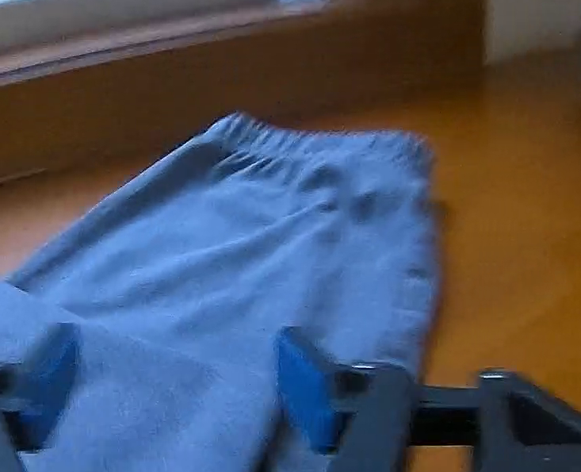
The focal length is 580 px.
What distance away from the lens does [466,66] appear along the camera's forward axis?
62.2cm

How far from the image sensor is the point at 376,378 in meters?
0.091

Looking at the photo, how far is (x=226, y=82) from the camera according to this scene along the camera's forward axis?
1.595ft

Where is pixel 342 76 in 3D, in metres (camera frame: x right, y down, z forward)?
(0.053, -0.150, 0.545)

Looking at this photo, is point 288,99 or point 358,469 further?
point 288,99

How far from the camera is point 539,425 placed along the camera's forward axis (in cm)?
7.8

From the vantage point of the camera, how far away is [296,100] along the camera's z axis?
531 mm

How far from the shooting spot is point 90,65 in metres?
0.415

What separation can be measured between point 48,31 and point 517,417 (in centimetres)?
51.1

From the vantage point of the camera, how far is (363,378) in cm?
9.3

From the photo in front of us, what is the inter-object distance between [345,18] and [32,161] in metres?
0.307

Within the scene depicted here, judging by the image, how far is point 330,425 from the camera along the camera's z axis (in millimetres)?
86

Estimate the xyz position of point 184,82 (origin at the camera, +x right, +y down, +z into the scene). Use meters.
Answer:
(-0.085, -0.126, 0.465)

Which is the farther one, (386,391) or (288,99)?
(288,99)

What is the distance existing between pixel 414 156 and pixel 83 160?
0.857 ft

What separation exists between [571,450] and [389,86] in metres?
0.550

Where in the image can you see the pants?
(243, 261)
